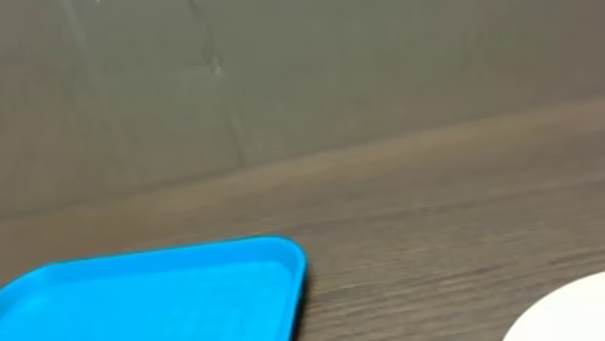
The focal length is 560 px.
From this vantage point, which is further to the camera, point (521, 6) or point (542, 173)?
point (521, 6)

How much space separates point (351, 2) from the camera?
1.857 ft

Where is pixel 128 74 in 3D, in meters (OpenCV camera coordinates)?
(-0.197, -0.107, 0.620)

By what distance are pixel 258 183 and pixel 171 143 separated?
12.6 centimetres

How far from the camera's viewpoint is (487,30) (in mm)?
567

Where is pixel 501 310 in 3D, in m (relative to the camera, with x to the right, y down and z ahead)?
(0.121, 0.086, 0.345)

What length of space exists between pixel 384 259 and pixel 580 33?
32.1 cm

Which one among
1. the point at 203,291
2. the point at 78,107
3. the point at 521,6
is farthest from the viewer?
the point at 78,107

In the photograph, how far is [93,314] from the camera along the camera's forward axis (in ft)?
1.480

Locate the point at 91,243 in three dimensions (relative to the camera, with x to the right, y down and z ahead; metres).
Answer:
(-0.224, 0.077, 0.578)

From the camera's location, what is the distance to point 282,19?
0.579 m

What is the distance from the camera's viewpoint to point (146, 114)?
63.8 centimetres

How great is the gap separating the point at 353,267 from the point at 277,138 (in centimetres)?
24.9

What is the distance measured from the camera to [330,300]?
396 millimetres

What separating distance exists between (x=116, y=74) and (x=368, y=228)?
0.345 meters

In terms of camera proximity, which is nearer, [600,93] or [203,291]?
[203,291]

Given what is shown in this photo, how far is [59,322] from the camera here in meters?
0.451

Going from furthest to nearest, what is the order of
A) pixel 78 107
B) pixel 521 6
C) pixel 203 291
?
1. pixel 78 107
2. pixel 521 6
3. pixel 203 291

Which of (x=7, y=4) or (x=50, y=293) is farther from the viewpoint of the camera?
(x=7, y=4)

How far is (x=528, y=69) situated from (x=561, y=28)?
48 mm

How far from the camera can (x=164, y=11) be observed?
587 millimetres

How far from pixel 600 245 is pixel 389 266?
14.0 cm

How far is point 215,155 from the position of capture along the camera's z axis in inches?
25.66
